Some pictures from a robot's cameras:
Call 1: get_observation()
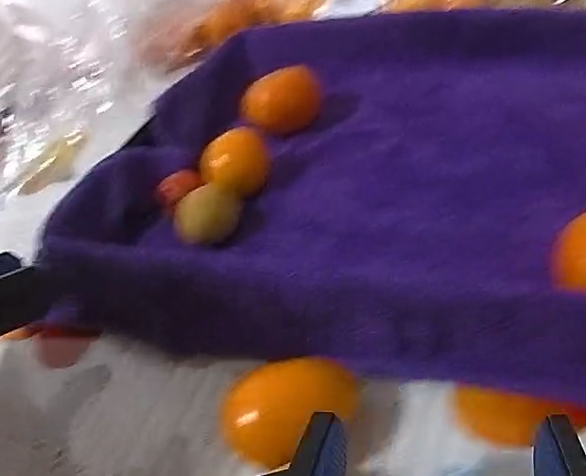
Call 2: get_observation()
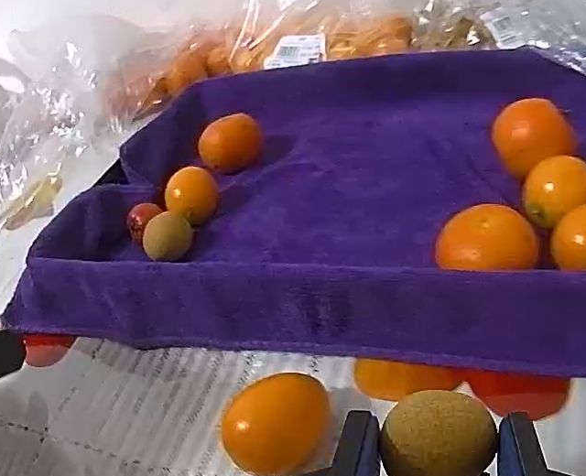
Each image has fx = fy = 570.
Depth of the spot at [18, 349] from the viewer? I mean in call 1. 259 mm.
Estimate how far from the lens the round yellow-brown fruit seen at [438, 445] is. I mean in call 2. 104 mm.
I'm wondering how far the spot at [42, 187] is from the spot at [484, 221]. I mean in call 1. 316 mm.
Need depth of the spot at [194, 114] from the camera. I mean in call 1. 324 mm.
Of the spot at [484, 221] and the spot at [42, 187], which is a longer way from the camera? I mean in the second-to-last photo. The spot at [42, 187].
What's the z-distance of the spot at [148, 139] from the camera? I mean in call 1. 308 mm.
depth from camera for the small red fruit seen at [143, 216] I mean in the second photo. 315 mm.
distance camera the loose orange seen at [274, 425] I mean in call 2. 178 mm.
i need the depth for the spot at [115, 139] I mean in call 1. 399 mm.
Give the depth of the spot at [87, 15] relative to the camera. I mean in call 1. 370 mm.
